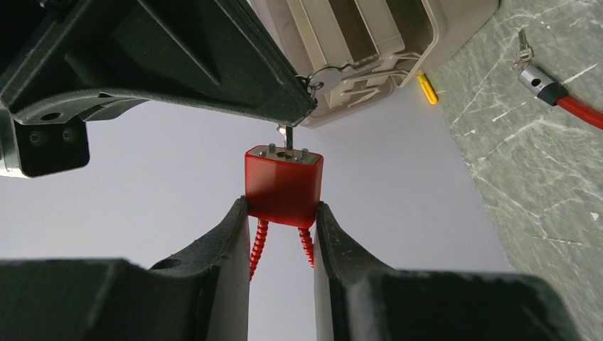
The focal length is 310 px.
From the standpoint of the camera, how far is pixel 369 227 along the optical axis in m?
0.709

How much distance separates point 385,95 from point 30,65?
60.7 centimetres

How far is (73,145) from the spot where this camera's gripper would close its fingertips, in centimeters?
13.8

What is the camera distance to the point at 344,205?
0.719 metres

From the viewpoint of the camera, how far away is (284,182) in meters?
0.132

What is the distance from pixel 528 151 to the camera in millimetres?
487

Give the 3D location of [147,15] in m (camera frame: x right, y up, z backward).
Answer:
(-0.058, 0.060, -0.116)

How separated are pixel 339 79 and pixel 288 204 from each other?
0.187 ft

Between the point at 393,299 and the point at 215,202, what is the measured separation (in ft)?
2.295

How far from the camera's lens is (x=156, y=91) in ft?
0.400

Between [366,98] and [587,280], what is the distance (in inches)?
18.73

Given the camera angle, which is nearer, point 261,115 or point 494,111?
point 261,115

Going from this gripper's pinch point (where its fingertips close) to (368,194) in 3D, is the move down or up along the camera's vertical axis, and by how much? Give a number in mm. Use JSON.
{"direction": "down", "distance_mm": 34}

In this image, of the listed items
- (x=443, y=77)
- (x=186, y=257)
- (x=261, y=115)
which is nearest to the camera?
(x=186, y=257)

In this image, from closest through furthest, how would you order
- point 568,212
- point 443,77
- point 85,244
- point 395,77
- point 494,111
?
point 568,212
point 494,111
point 395,77
point 443,77
point 85,244

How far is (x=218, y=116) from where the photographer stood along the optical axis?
0.729 m

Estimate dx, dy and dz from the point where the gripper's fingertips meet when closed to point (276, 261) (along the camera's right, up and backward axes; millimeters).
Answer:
(-50, -184, -548)

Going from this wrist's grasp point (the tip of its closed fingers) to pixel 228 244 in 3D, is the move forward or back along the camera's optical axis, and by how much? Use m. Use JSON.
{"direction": "back", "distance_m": 0.060}

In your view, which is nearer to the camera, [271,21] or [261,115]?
[261,115]

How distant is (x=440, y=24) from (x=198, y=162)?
552 mm

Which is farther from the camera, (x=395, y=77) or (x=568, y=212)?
(x=395, y=77)

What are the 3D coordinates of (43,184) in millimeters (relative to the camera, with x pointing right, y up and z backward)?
(-614, -28, -723)

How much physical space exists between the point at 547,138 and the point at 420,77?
337 mm

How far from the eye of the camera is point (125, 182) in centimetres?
71.5

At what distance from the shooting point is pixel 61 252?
69.7cm

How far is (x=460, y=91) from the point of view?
61.0cm

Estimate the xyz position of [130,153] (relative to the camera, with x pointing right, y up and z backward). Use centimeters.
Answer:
(-40.4, 4.6, -72.5)
